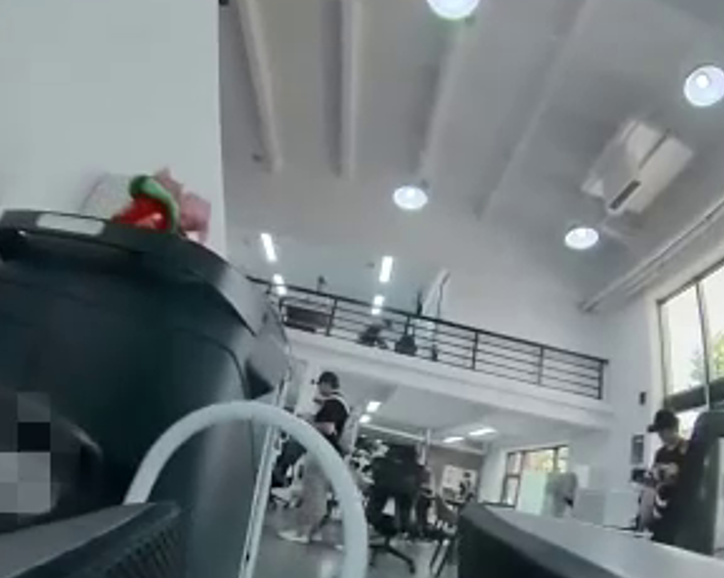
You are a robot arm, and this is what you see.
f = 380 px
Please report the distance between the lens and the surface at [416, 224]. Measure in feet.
23.2 ft.
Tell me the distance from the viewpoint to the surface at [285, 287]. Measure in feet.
21.9 ft.
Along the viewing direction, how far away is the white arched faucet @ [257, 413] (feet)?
0.9 ft.
